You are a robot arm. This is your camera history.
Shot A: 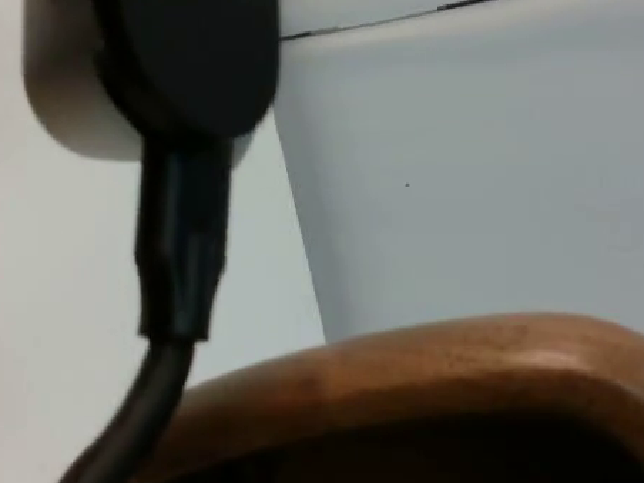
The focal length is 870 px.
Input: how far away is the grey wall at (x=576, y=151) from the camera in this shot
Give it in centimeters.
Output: 53.8
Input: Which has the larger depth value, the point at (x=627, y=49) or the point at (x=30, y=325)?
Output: point at (x=627, y=49)
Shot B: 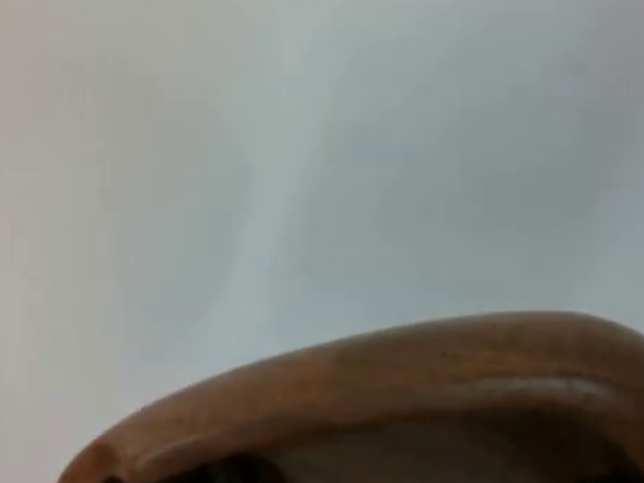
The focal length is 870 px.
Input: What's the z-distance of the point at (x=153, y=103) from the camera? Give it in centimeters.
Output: 32.2
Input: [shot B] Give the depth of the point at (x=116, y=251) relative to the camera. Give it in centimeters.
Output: 31.9
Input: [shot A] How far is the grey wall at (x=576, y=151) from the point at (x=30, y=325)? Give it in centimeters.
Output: 33.2
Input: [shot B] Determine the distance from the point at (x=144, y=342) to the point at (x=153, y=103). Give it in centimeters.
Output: 8.7
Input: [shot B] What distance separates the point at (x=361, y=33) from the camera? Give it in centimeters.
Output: 30.8
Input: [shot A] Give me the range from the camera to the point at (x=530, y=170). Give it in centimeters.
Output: 55.7
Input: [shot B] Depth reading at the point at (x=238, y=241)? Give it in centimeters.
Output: 30.8
